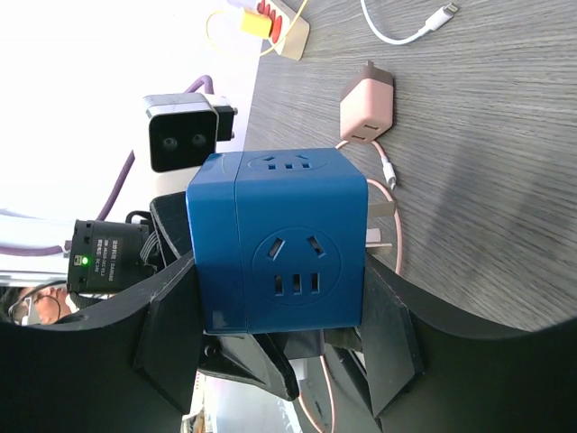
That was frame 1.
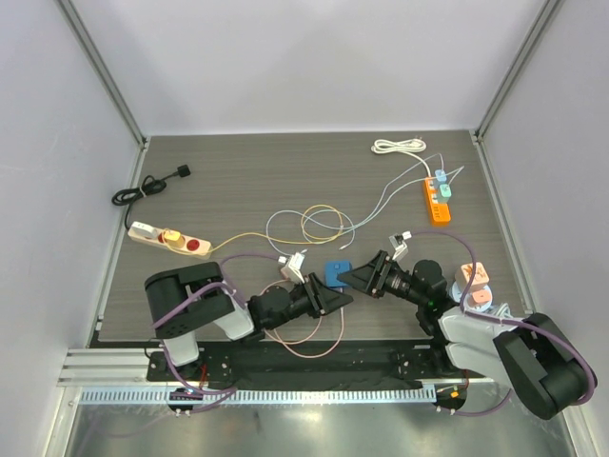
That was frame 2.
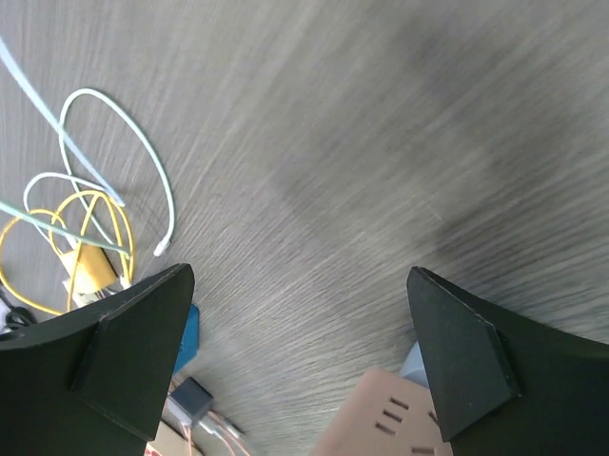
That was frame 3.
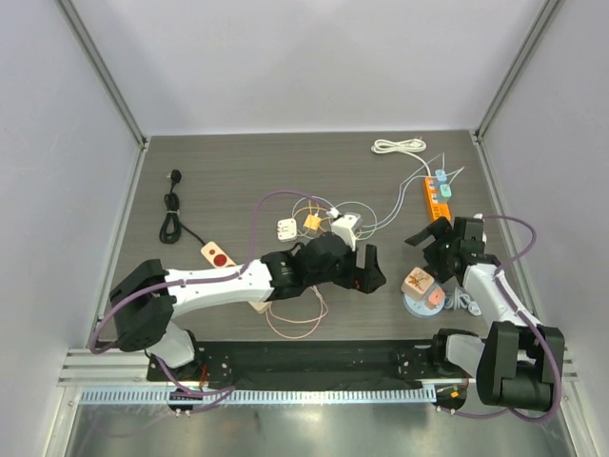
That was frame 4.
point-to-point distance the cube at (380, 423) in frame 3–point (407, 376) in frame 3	0.033 meters.
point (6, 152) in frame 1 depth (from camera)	0.668 meters.
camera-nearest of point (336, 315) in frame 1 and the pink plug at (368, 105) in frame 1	Point (336, 315) in frame 1.
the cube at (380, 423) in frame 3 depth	0.136 meters.
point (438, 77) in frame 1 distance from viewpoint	0.223 meters.
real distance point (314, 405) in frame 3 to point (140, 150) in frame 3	0.214 meters.
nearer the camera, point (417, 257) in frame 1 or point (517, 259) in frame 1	Point (517, 259) in frame 1.
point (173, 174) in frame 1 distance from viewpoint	0.222 meters.
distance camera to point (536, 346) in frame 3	0.071 meters.
